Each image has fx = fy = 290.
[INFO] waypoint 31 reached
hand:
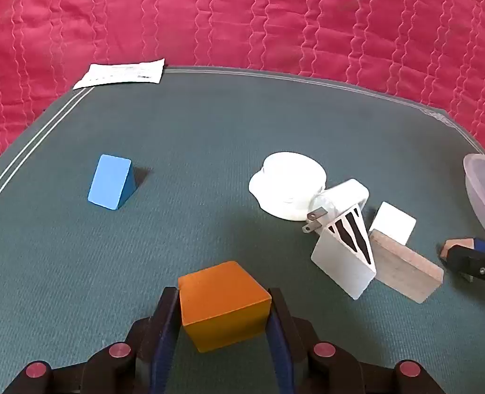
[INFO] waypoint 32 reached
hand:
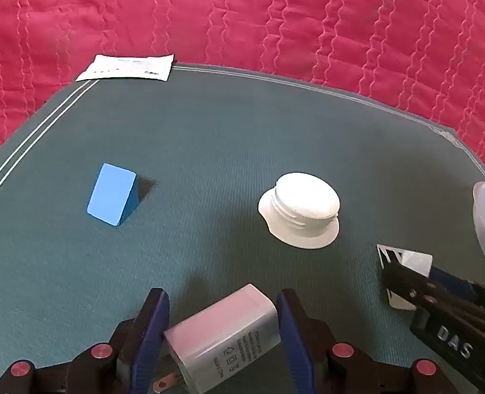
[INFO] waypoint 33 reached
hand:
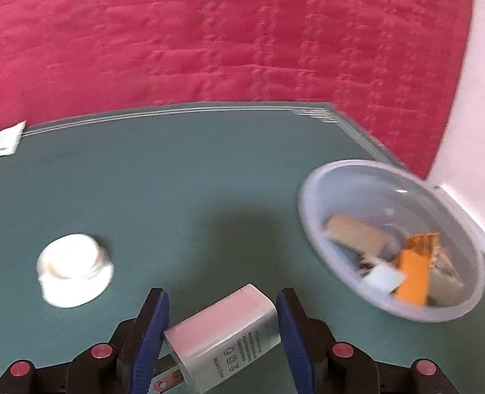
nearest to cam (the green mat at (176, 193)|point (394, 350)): point (394, 350)
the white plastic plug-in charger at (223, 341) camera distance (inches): 4
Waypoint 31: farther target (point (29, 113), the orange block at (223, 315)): point (29, 113)
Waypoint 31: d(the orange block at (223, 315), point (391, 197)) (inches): 9
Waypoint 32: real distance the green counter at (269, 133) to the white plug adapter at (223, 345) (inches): 10
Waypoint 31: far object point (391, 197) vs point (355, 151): point (355, 151)
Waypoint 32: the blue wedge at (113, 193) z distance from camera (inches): 7
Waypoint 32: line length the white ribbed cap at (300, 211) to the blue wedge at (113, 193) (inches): 5
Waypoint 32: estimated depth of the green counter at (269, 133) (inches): 12
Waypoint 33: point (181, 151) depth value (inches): 15
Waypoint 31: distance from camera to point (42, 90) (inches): 19
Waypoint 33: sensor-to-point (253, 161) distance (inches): 15
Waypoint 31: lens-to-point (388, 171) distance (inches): 11
